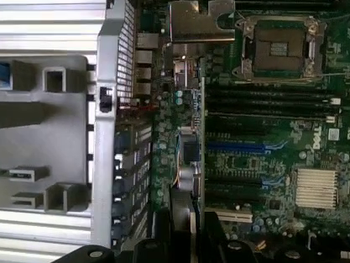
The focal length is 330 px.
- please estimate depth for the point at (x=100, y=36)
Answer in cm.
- 24.9cm.
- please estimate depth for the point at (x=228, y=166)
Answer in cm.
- 39.9cm.
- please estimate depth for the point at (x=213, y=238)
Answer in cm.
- 12.1cm.
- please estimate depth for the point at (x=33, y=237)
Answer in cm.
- 44.9cm.
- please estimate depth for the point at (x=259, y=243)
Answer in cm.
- 37.2cm.
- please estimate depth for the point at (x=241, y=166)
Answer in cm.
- 39.7cm.
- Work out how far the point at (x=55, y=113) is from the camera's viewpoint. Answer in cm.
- 43.1cm.
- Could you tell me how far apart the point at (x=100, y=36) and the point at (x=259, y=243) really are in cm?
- 27.6cm.
